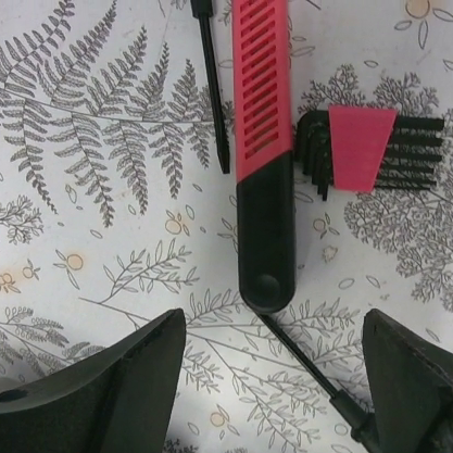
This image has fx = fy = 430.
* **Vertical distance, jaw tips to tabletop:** 5.1 centimetres.
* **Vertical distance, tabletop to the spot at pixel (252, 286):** 1.8 centimetres.
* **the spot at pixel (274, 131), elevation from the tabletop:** 1.5 centimetres.
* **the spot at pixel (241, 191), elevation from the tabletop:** 1.6 centimetres.
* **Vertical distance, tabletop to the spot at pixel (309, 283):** 0.0 centimetres.
